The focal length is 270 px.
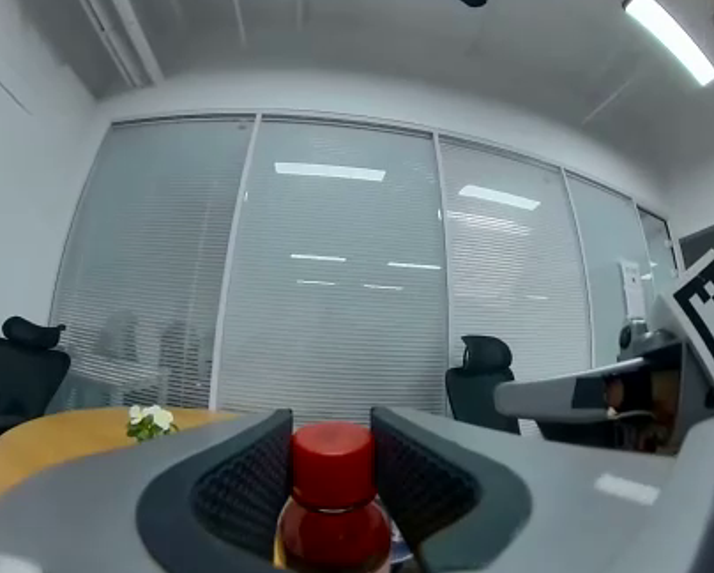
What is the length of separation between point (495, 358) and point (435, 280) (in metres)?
0.485

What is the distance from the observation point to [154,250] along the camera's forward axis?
1144 millimetres

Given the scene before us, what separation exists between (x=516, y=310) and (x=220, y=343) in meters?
1.579

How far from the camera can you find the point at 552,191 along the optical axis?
5.564 ft

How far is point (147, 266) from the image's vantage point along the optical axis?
3.678ft

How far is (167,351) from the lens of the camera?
1.066 metres

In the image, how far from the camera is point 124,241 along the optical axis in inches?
43.93

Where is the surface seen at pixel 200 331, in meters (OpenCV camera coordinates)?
(-0.733, 0.217, 1.117)

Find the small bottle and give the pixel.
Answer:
[336,543]

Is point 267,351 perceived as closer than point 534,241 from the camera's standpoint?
Yes

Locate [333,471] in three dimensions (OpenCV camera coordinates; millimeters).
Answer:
(-8, 72, 91)

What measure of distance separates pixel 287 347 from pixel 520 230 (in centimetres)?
154.6

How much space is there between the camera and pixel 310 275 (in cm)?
126.4

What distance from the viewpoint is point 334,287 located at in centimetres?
127.2

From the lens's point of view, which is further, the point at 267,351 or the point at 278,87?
the point at 278,87

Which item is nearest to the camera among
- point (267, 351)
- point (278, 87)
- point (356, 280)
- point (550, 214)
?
point (267, 351)

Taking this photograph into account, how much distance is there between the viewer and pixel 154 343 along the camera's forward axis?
105.9 centimetres

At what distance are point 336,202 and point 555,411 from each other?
4.451 feet
